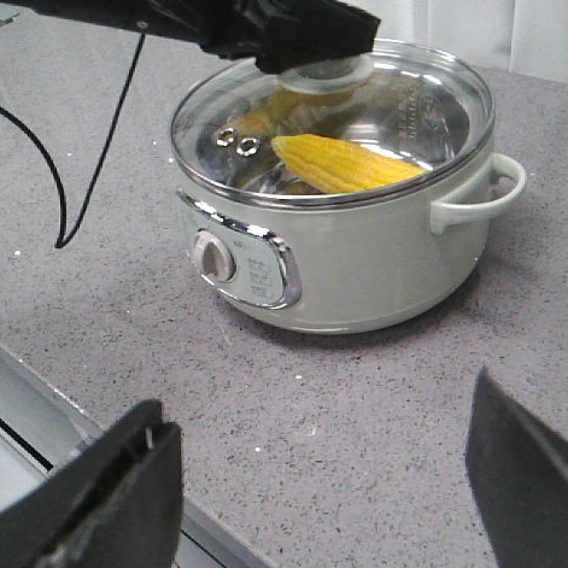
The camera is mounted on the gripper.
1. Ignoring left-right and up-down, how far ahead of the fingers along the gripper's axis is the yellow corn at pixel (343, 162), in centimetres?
That'd be 38 centimetres.
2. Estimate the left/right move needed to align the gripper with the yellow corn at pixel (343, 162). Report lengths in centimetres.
About 2 centimetres to the right, I think.
